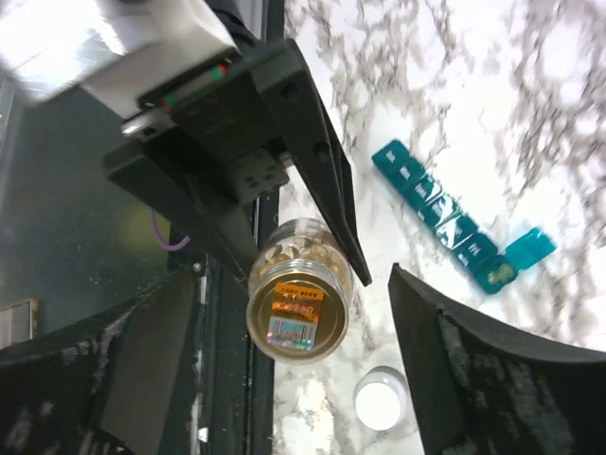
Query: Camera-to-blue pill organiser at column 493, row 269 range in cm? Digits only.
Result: 38.0
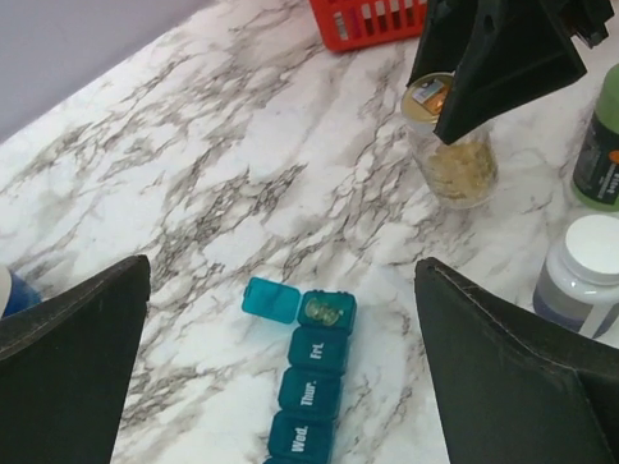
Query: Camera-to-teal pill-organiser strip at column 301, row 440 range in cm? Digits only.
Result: 30.8
